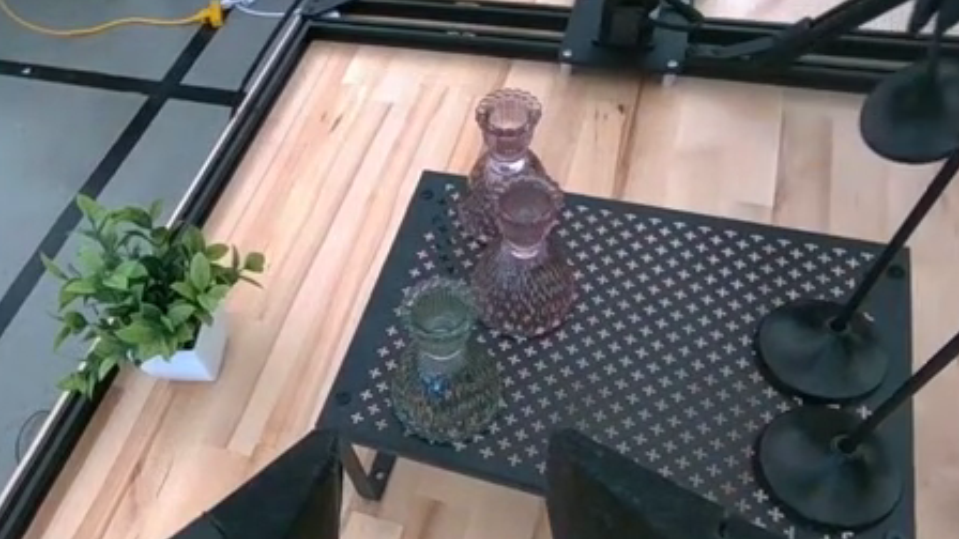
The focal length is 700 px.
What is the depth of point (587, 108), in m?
0.717
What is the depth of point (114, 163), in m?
2.052
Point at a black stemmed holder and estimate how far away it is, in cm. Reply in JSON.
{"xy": [818, 345], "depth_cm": 40.0}
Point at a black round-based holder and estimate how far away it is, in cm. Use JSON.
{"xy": [829, 473], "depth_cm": 35.5}
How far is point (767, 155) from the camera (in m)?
0.652
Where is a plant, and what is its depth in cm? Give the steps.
Pixel: (153, 276)
Opposite edges: (88, 394), (171, 230)
Span in the image = sqrt((171 - 88)^2 + (394 - 230)^2) = 184 px
Actual span ≈ 14.0 cm
Depth = focal length * actual span / span in the image = 700 * 14.0 / 184 = 53.3 cm
